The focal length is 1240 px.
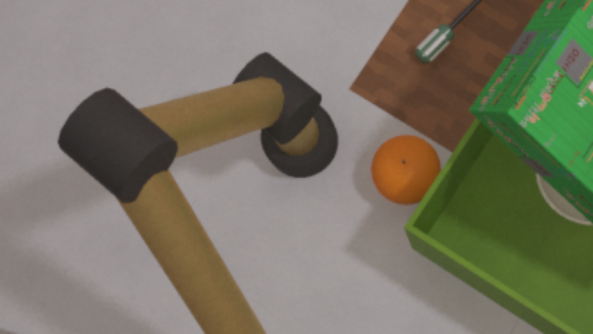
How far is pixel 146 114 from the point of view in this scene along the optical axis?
2.806 feet

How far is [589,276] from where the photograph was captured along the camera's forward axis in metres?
1.124

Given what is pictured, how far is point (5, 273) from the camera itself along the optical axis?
1212 millimetres

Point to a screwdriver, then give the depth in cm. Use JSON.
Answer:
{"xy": [446, 31], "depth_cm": 117.8}

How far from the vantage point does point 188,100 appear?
2.979 feet
